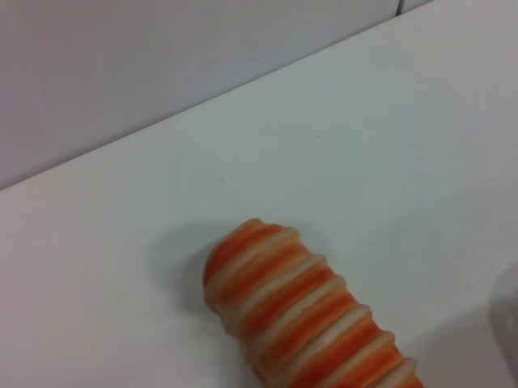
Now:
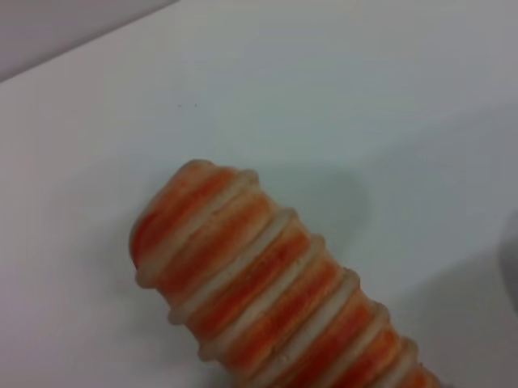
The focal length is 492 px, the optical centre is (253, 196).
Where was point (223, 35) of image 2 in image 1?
[259, 121]
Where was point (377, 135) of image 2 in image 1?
[387, 206]
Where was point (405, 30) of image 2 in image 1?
[407, 120]
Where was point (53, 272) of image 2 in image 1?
[121, 316]
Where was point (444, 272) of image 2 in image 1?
[445, 322]
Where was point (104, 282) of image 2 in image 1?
[163, 325]
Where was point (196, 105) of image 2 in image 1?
[237, 178]
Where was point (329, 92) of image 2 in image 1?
[347, 170]
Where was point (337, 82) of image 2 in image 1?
[353, 161]
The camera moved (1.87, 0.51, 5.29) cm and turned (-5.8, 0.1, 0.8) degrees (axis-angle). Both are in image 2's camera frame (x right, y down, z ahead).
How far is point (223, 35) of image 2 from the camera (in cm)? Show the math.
Match in image 1: (259, 121)
Lens distortion: small
With the camera's turn undone = (259, 121) rotated by (5.8, -0.1, -0.8) degrees = (257, 69)
Parallax in x = 257 − 223 = 34 px
Pixels from centre = 257 − 253 = 4 px
Depth = (focal length × move right − pixels from centre × move ahead) ÷ parallax = (492 × 1.87 − 4 × 5.29) ÷ 34 = (920.04 − 21.16) ÷ 34 = 898.88 ÷ 34 = 26.4 cm
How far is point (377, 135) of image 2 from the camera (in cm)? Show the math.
Match in image 1: (387, 206)
Lens distortion: small
With the camera's turn undone = (387, 206) rotated by (5.8, -0.1, -0.8) degrees = (386, 154)
Parallax in y = 154 − 135 = 19 px
Pixels from centre = 154 − 196 = -42 px
Depth = (focal length × move down − pixels from centre × move ahead) ÷ parallax = (492 × 0.51 − (-42) × 5.29) ÷ 19 = (250.92 − (-222.18)) ÷ 19 = 473.1 ÷ 19 = 24.9 cm
